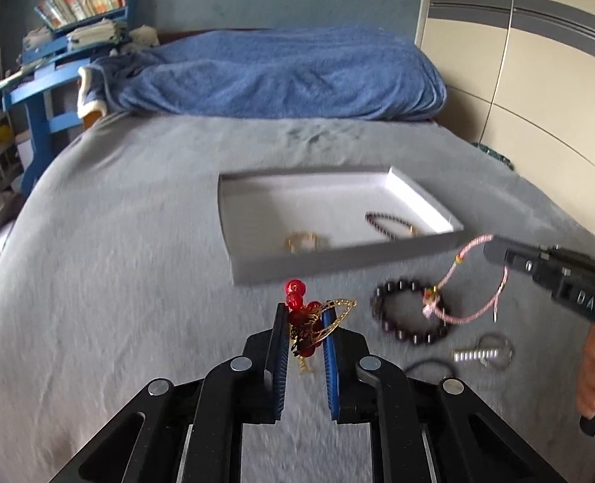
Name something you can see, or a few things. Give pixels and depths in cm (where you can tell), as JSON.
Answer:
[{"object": "dark bead bracelet", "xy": [409, 316]}, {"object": "spring", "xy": [484, 353], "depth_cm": 20.3}, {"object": "black hair tie", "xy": [431, 367]}, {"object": "pink cord", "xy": [471, 316]}]

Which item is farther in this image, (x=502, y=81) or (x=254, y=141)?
(x=502, y=81)

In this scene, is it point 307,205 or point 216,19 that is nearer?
point 307,205

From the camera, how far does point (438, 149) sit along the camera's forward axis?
707 mm

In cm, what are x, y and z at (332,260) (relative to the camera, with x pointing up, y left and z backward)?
(-1.8, -3.4, -26.4)

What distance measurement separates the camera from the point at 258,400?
6.4 cm

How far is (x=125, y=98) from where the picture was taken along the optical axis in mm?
669

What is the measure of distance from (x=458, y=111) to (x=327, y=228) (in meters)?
1.622

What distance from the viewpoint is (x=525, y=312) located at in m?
0.243

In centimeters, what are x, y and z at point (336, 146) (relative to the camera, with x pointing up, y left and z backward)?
(22.0, -8.8, -59.7)

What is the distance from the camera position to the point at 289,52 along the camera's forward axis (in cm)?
88.3

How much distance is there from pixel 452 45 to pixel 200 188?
1864mm

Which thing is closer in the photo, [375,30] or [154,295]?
[154,295]

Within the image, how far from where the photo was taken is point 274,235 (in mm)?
322

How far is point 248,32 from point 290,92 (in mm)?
444

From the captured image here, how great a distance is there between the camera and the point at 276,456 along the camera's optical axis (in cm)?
14.1

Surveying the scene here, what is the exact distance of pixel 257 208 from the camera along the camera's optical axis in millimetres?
367

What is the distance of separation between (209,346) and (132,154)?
1.657 feet
